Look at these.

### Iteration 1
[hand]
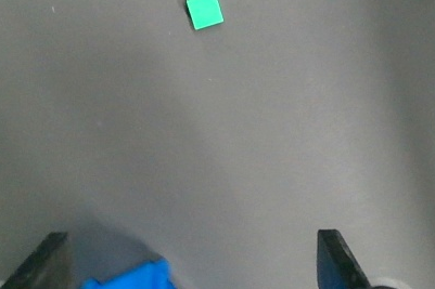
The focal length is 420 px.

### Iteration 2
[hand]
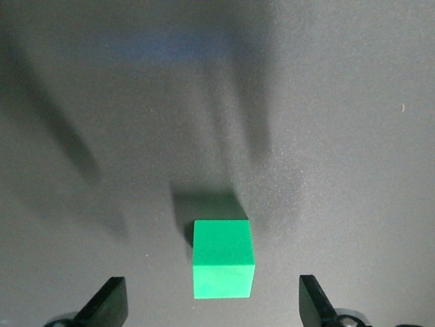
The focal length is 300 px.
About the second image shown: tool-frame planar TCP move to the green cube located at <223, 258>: Right 5 millimeters and up 19 millimeters
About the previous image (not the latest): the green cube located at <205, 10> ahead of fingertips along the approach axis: 340 millimeters
